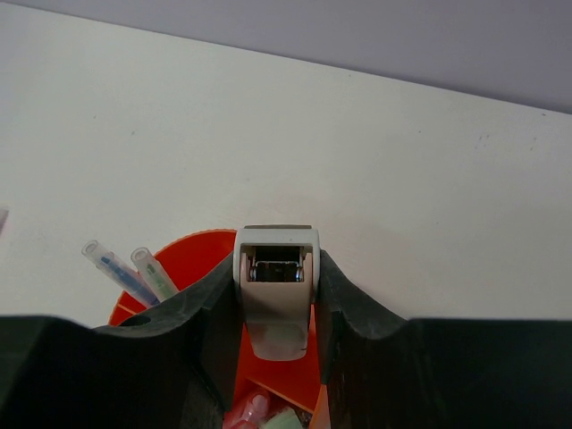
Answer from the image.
Input: Checking: how far is pixel (105,168) from my camera right now, in centimeters?
Output: 42.2 centimetres.
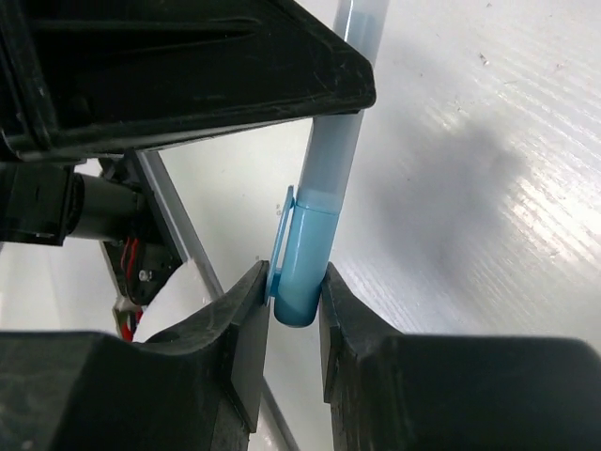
Input: Checking: how far is pixel (350,219) from my camera right now, in centimeters?
Output: 23.3 centimetres.
